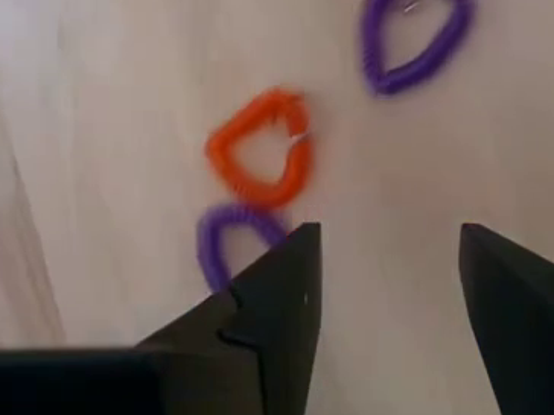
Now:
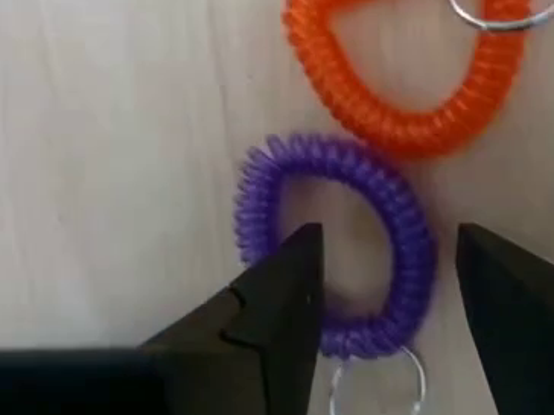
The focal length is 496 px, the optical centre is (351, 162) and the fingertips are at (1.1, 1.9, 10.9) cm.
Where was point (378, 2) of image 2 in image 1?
[245, 138]
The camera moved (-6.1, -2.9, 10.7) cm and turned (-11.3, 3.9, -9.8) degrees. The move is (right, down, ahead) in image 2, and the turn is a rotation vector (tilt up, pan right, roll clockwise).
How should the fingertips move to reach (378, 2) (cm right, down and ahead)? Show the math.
Match in image 1: (245, 138)
Lens distortion: small
With the camera's turn undone = (245, 138) rotated by (11.3, -3.9, 9.8) degrees = (220, 15)
Disparity in x = 220 - 378 = -158 px
Pixels from centre = 220 - 351 = -131 px
Depth = (focal length × move right - pixels from centre × move ahead) / disparity = (496 × (-6.1) - (-131) × 10.7) / (-158) = (-3025.6 - (-1401.7)) / (-158) = -1623.9 / (-158) = 10.3 cm
Right of the camera = (x - centre x) × depth / focal length = (378 - 351) × 10.3 / 496 = 0.6 cm
Down from the camera = (y - centre y) × depth / focal length = (2 - 162) × 10.3 / 496 = -3.3 cm
Offset = (right, down, depth) - fingertips = (0.6, -3.3, 10.3) - (1.1, 1.9, 10.9) = (-0.5, -5.2, -0.6) cm
Would the fingertips close on that exact spot? no
